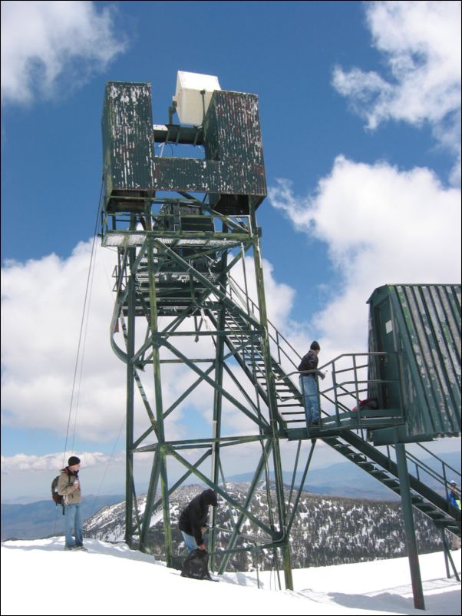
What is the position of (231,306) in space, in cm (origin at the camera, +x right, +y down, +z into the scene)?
(1, -4, 1991)

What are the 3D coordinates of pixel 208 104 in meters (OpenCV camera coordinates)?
(-0.75, -6.71, 21.11)

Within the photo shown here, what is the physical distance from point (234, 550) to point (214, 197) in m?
10.8

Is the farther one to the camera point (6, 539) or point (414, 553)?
point (6, 539)

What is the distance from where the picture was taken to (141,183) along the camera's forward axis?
739 inches

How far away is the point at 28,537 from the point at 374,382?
1087 cm

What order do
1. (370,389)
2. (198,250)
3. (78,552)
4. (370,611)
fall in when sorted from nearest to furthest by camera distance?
(370,611)
(78,552)
(370,389)
(198,250)

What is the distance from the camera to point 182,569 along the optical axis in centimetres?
1315

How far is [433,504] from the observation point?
1623 centimetres

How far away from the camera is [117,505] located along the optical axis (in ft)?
123

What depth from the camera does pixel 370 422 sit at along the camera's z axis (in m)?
15.5

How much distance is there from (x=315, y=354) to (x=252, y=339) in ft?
7.82

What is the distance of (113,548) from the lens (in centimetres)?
1750

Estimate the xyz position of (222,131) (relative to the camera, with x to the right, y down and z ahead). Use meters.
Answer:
(-0.28, -5.56, 20.14)

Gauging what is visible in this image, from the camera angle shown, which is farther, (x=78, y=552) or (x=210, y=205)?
(x=210, y=205)

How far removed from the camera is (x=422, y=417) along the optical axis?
46.9ft

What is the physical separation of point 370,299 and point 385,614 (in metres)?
8.12

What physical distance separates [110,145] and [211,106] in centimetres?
385

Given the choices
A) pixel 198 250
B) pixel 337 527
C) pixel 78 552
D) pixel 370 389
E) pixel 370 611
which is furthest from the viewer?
pixel 337 527

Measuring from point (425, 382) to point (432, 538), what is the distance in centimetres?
2756

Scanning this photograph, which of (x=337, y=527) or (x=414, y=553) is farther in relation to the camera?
(x=337, y=527)

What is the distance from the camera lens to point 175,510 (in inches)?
1435

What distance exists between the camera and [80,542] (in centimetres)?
1506
